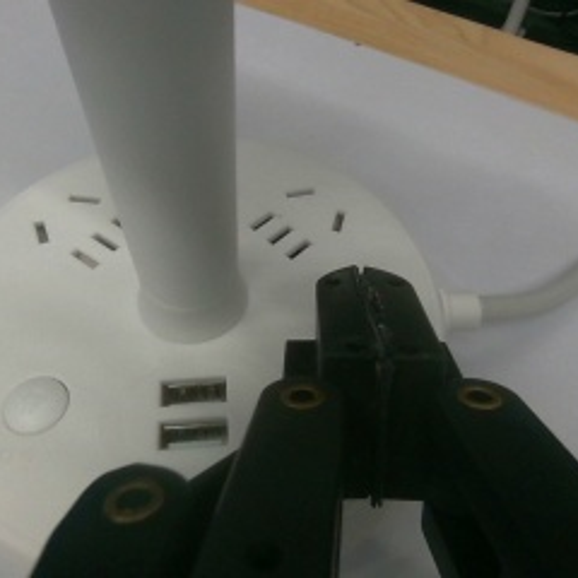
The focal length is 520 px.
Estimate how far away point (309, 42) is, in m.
0.24
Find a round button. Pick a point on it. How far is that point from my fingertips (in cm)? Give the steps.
Where the fingertips would meet: pixel (348, 329), depth ~ 11.2 cm
Round button: pixel (37, 400), depth ~ 10.2 cm
Forward = object depth - fingertip depth = 10.2 - 11.2 = -1.0 cm
Right of the fingertips ~ -6.2 cm
Down from the fingertips ~ 1.3 cm
Straight-line distance = sqrt(forward**2 + right**2 + down**2) = sqrt((-1.0)**2 + (-6.2)**2 + 1.3**2) = 6.4 cm
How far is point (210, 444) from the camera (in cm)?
9.9
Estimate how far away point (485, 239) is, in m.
0.18
